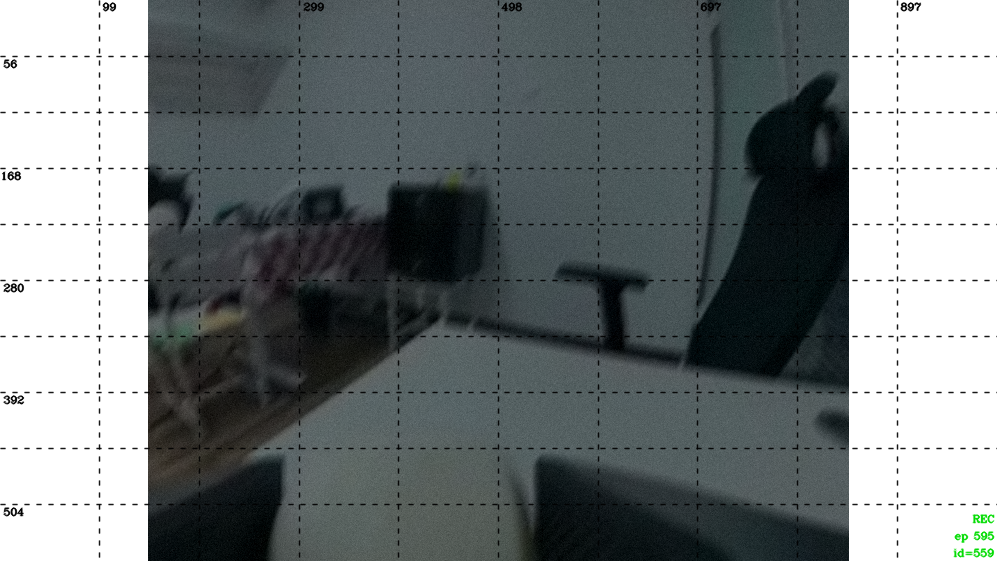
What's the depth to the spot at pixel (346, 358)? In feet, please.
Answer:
6.4
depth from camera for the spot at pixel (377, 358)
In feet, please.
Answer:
6.5
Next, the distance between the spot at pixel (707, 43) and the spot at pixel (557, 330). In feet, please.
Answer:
5.6
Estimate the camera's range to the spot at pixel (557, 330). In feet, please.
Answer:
7.2
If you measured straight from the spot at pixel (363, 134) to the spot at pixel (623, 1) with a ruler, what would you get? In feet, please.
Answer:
5.8
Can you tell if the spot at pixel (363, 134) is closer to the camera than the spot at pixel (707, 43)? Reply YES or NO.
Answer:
NO.
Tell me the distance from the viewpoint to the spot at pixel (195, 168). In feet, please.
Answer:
7.2
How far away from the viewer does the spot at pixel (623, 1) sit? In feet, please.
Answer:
5.4
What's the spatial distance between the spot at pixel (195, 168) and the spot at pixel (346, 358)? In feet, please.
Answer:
6.6
